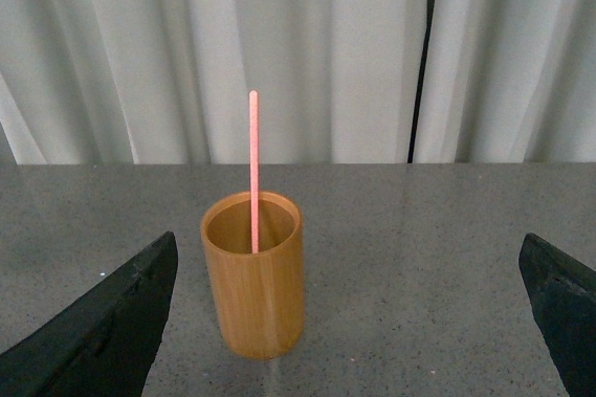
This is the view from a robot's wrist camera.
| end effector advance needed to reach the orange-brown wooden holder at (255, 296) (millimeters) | 146 |
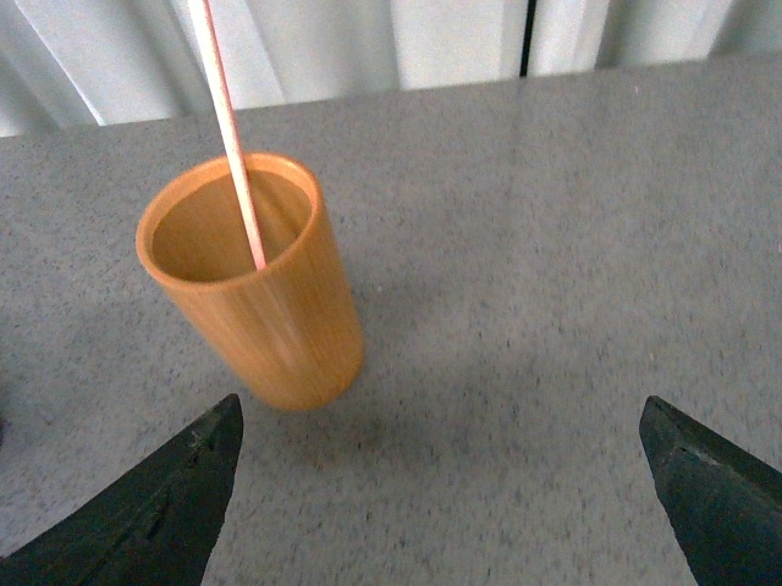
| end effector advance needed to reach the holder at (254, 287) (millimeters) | 89 |
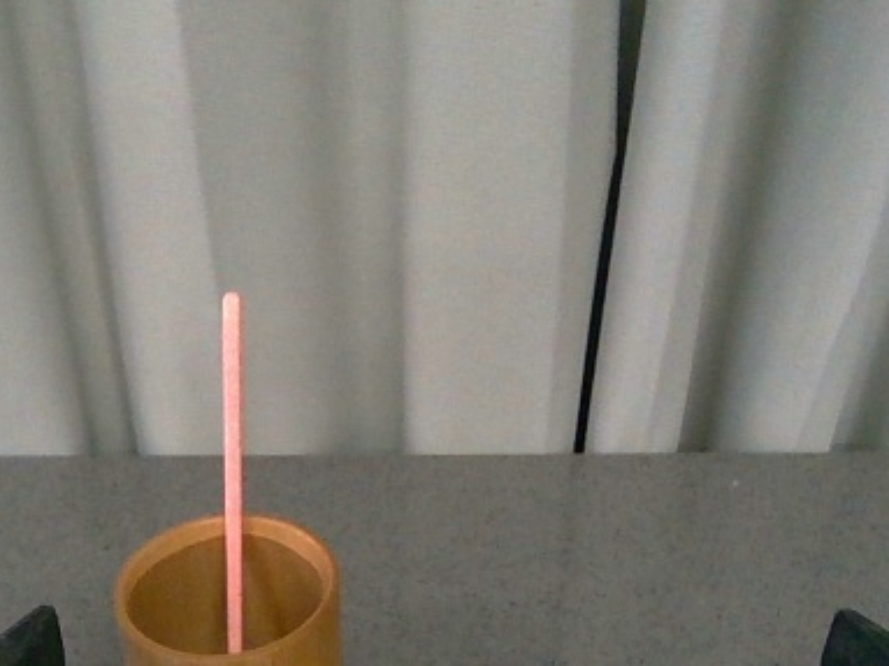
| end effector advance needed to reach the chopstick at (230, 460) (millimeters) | 227 |
